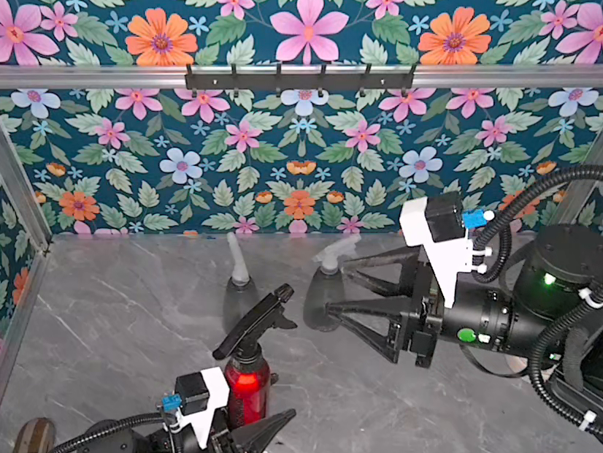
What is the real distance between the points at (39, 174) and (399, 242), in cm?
80.5
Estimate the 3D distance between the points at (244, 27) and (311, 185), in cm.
37.0
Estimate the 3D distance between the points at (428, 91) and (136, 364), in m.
0.75
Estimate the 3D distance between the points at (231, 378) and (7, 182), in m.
0.83
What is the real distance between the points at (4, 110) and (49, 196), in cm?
21.8
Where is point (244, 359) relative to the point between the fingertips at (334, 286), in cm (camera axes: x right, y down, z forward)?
-8.6, 7.0, -1.0
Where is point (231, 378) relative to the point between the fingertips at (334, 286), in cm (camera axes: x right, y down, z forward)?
-10.2, 9.2, 1.7
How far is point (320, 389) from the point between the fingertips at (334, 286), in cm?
50.9
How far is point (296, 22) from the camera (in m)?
0.89
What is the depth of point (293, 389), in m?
0.98
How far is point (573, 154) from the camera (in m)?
1.10
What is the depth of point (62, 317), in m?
1.09
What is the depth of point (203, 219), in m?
1.24
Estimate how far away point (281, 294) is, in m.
0.50
